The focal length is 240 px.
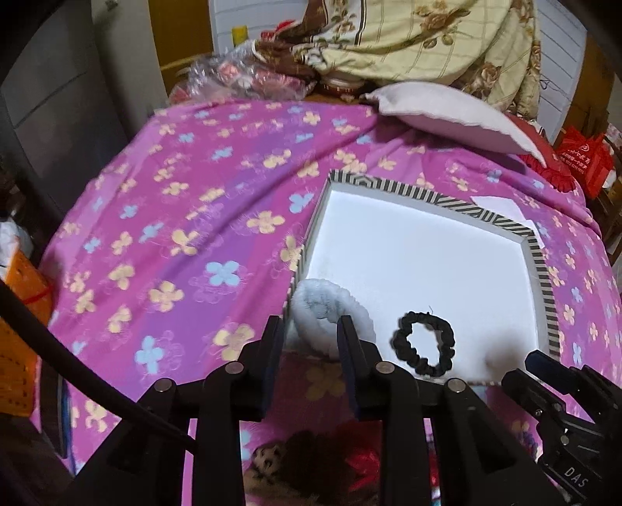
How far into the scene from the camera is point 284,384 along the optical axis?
7.61 inches

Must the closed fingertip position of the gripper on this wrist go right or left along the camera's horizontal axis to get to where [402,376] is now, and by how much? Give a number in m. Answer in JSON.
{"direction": "right", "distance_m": 0.031}

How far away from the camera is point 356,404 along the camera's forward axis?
0.222ft

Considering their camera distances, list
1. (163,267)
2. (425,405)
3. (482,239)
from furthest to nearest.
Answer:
(482,239)
(163,267)
(425,405)

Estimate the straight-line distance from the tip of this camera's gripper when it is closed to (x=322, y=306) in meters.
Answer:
0.059

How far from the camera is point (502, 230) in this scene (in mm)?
275

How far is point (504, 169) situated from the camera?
1.152ft

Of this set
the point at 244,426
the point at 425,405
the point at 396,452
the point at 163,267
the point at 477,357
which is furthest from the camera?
the point at 163,267

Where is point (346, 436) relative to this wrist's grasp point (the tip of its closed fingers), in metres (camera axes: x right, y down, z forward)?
(0.026, 0.097, 0.013)

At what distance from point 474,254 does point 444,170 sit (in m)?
0.190

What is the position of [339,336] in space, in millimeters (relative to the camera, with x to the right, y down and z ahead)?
(14, 37, 114)

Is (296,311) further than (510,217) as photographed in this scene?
No

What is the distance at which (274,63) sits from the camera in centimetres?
55.3

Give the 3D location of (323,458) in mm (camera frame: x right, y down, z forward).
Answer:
(9, 142, 129)

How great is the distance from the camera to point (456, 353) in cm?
20.0

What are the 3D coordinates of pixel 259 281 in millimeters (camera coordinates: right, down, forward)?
(-53, 21, 240)

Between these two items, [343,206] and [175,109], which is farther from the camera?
[175,109]

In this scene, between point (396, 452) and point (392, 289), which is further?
point (392, 289)

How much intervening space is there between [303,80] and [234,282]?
0.693 meters

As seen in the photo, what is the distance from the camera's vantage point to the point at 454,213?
0.287 metres

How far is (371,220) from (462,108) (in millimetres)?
329

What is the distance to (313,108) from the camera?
0.495 metres

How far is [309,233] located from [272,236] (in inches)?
2.31

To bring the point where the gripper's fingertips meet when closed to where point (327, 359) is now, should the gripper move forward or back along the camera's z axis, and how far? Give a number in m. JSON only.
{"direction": "forward", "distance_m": 0.039}

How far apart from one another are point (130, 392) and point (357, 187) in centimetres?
37.5

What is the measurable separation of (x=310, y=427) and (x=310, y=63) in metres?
0.856

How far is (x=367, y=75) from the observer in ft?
1.788
